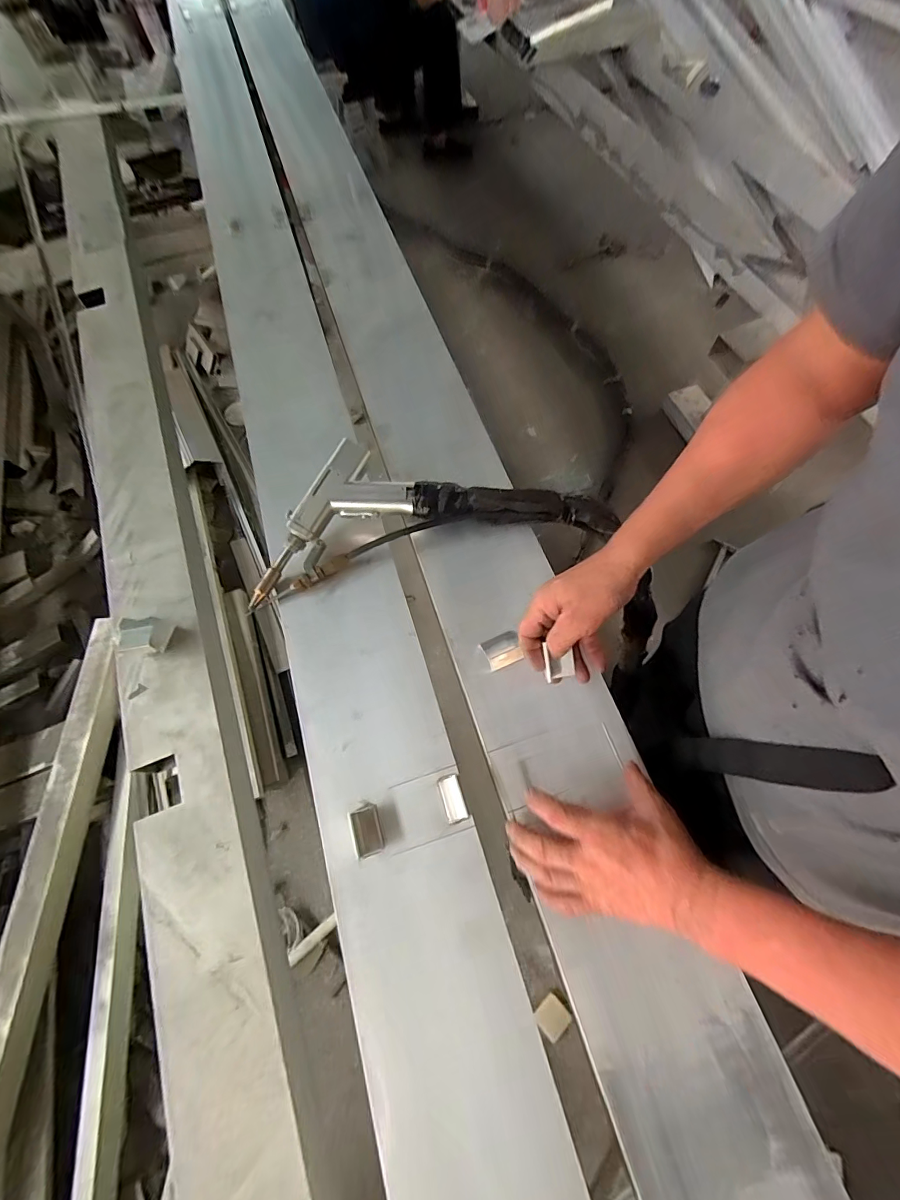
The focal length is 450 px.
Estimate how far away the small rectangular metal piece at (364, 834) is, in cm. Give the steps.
Edge pixels: (361, 804), (372, 855)
Physical size ≈ 5.2 cm
Size in pixels = √((372 - 361)² + (855 - 804)²) = 52 px
Depth = focal length × physical size / size in pixels = 450 × 5.2 / 52 = 45.0 cm
